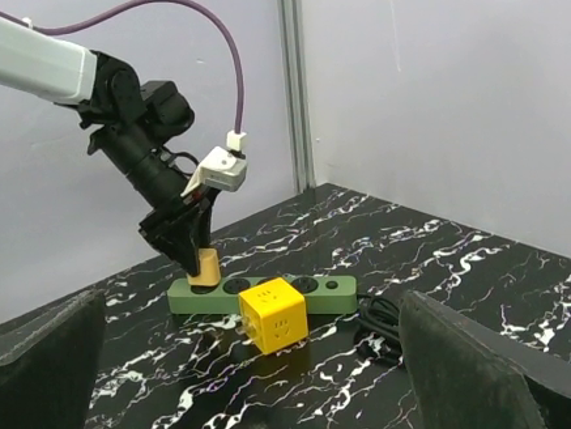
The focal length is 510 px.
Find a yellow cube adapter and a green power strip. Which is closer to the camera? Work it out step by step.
Yellow cube adapter: pixel (272, 308), depth ≈ 57.6 cm
Green power strip: pixel (331, 294), depth ≈ 63.8 cm
Comparison: 57.6 < 63.8
Answer: yellow cube adapter
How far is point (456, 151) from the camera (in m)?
0.775
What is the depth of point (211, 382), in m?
0.563
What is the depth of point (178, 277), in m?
0.774
